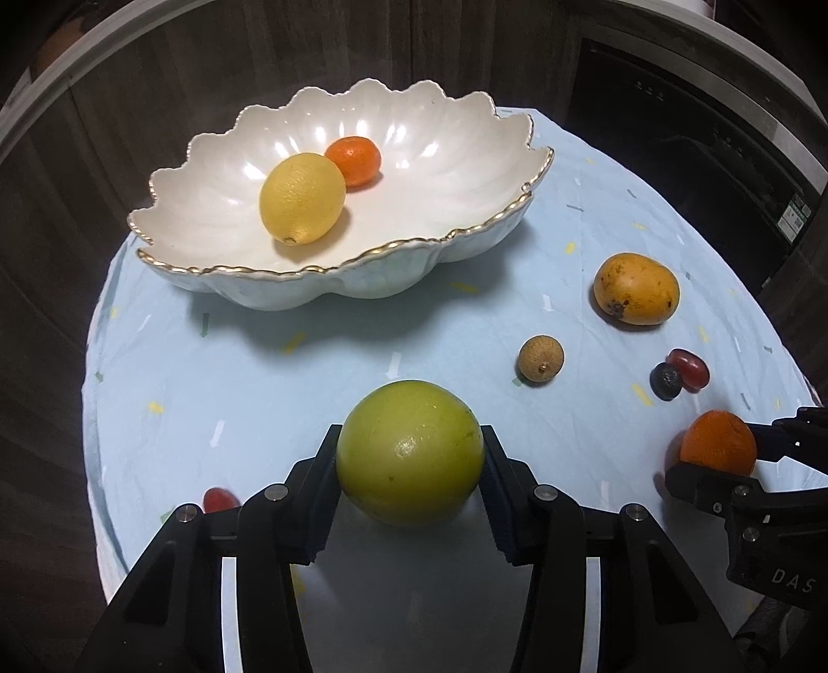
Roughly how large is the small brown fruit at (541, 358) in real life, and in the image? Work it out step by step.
Actual span: about 2.2 cm
Endpoints: (541, 335), (541, 382)
Span in pixels = 382 - 335 = 47 px
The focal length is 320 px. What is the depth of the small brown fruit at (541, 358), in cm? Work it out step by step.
Depth = focal length * actual span / span in pixels = 320 * 2.2 / 47 = 15.0 cm
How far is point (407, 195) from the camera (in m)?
0.218
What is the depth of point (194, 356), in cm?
15.4
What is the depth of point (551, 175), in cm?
24.9
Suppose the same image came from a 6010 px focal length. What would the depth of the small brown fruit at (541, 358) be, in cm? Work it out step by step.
Depth = focal length * actual span / span in pixels = 6010 * 2.2 / 47 = 281.3 cm
